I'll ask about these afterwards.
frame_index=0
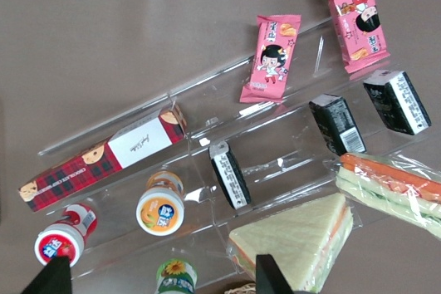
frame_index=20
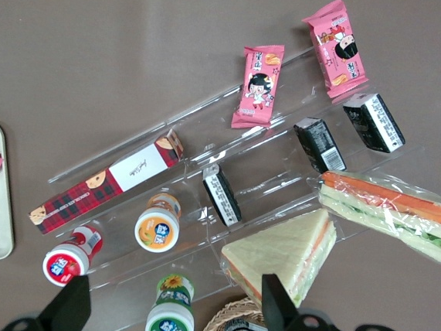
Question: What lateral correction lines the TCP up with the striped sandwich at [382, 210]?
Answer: right: 8.1 inches

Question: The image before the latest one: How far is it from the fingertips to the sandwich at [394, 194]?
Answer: 10.8 inches

